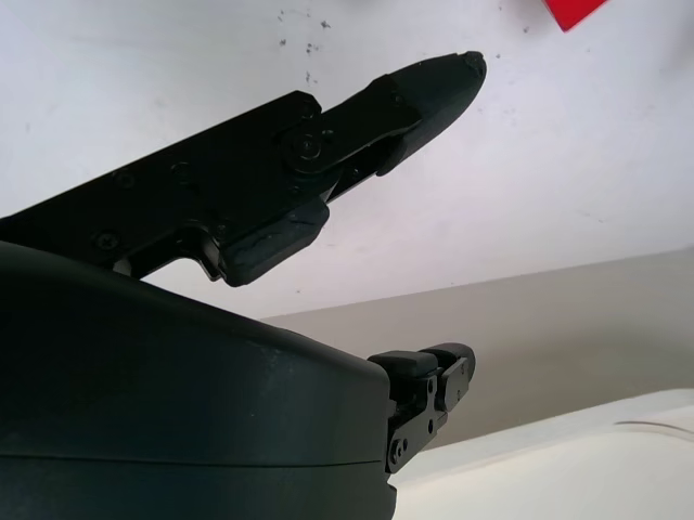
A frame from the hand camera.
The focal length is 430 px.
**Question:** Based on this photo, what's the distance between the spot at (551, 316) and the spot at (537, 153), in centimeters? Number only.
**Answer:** 78.5

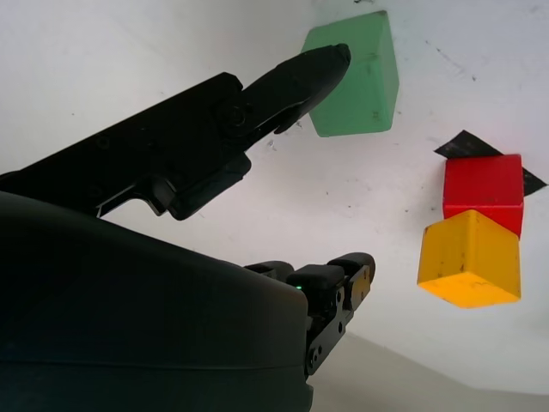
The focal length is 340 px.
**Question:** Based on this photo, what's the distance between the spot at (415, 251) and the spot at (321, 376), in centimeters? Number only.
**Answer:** 82.7

